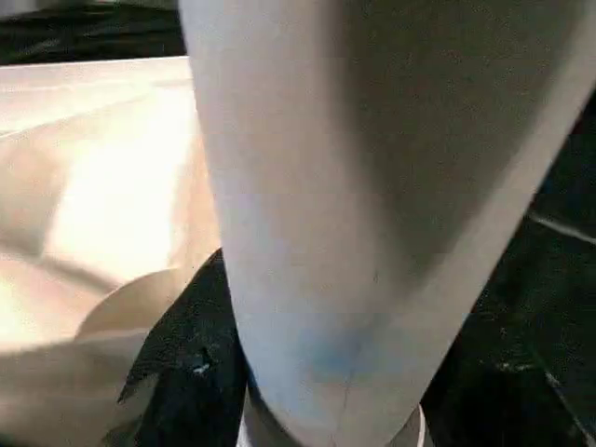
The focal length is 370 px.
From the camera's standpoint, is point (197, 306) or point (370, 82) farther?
point (197, 306)

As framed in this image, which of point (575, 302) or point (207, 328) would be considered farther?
point (575, 302)

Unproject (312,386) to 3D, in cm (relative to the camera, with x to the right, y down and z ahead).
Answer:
(0.3, 3.0, 6.9)

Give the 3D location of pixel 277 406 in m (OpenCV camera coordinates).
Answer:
(-0.004, 0.037, 0.076)

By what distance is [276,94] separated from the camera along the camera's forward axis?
0.04 meters

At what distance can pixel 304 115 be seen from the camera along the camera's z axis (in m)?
0.04

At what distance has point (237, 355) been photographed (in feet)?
0.24

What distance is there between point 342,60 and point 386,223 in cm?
2.0

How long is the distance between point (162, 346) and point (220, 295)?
1.6 centimetres

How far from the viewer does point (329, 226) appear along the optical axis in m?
0.05

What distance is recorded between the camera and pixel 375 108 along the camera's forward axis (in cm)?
3.9

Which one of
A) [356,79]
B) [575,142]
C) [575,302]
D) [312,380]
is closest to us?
[356,79]

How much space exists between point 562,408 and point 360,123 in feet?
0.18

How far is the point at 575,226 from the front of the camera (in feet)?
0.67

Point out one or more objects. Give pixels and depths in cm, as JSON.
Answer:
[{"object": "leg", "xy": [372, 187], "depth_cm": 4.5}]

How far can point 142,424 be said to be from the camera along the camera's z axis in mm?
52

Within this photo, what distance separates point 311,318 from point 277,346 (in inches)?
0.45

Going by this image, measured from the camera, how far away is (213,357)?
2.59 inches
